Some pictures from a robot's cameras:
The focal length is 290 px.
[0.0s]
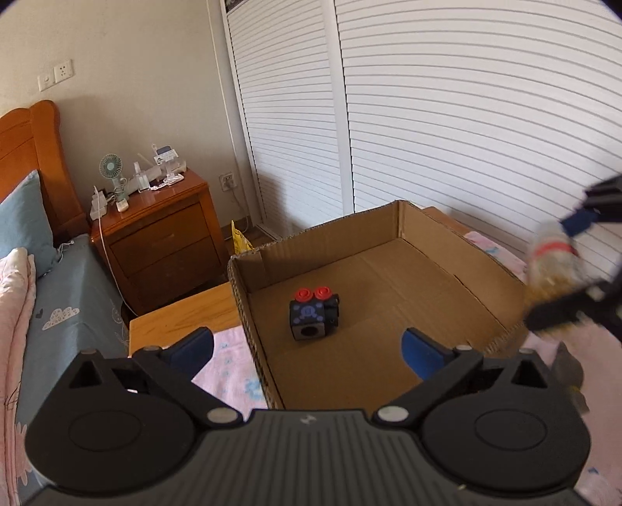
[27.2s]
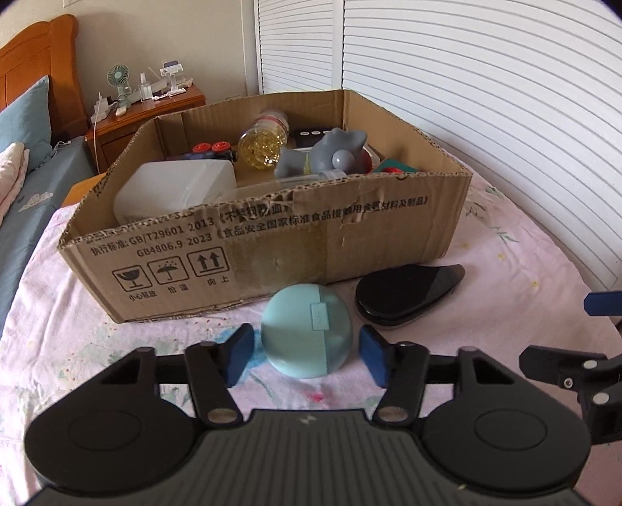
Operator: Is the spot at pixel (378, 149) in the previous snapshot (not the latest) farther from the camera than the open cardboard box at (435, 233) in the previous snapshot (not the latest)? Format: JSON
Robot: {"value": true}
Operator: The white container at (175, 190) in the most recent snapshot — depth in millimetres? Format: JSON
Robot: {"value_mm": 179}
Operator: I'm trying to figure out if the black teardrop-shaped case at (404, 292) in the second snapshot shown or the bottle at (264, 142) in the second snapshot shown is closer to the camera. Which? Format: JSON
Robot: {"value": "black teardrop-shaped case"}
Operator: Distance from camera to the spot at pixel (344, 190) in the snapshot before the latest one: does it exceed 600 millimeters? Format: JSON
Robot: {"value": true}
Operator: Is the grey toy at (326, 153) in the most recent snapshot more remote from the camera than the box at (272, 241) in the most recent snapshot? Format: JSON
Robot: {"value": true}
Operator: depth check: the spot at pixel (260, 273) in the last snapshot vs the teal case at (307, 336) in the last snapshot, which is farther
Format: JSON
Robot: {"value": "spot at pixel (260, 273) in the last snapshot"}
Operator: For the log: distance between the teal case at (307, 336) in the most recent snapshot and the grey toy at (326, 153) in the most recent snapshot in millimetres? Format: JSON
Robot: {"value_mm": 127}
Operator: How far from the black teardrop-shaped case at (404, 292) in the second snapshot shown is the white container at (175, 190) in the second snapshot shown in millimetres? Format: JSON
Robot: {"value_mm": 166}
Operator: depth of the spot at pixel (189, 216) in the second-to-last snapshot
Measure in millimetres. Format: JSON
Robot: {"value_mm": 984}
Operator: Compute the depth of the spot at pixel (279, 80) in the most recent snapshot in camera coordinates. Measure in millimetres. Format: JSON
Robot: {"value_mm": 1037}
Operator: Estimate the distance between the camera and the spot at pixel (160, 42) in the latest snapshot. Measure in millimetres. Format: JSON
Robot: {"value_mm": 897}
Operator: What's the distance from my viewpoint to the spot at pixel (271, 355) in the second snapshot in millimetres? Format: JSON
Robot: {"value_mm": 137}
